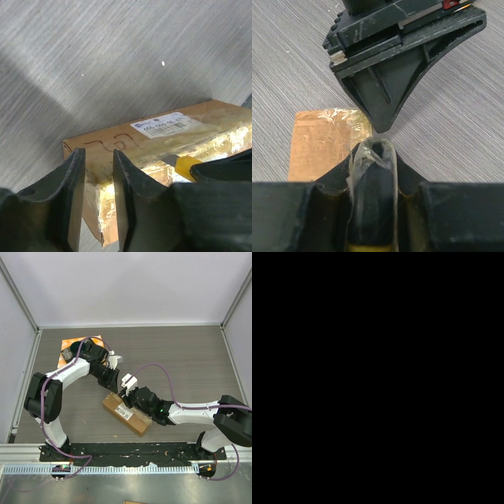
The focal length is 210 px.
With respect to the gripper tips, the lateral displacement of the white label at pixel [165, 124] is 71 millimetres right.
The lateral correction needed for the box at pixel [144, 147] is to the right.
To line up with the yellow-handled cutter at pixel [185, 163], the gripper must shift right.
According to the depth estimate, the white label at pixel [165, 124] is 222 millimetres from the camera.
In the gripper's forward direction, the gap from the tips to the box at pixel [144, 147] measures 20 millimetres.
